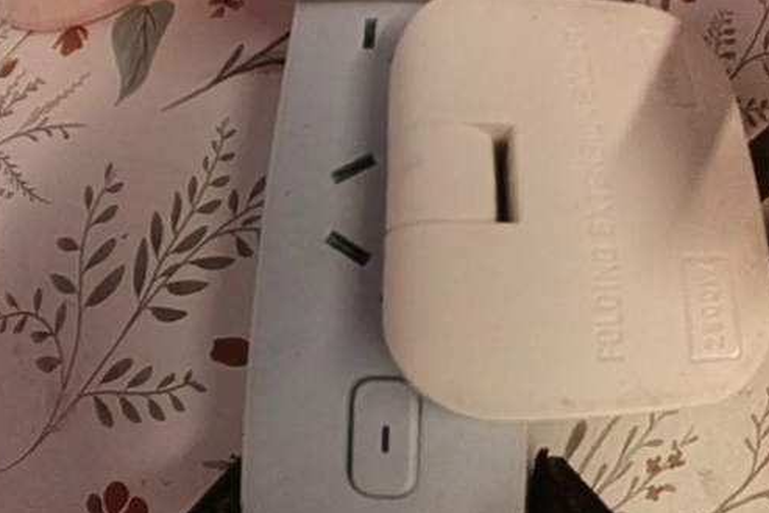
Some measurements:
Input: What would it take, sideways and vertically, for the arm to point at the white adapter at (579, 268), in inches? Return JSON. Positive means right and up.
Output: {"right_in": 0.9, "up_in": 2.1}
Input: What distance is the white adapter at (579, 268) from the camera at, in inches? Return JSON.
Output: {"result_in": 2.5}
Input: How far do the arm's fingertips sit from the pale grey power strip at (378, 493), in inches? Return JSON.
Output: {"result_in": 1.1}
